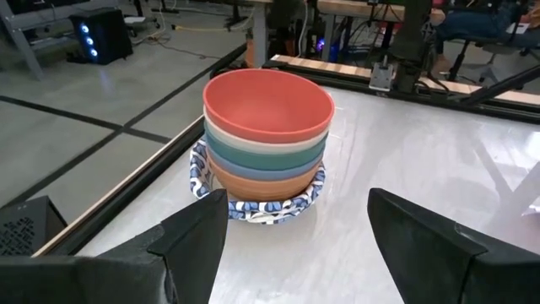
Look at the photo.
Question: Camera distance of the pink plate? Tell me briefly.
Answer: I can't tell, because I don't see any pink plate.

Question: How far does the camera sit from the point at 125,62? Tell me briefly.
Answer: It's about 3.17 m away.

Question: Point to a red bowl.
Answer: 268,105

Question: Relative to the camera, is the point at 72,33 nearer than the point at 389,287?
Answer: no

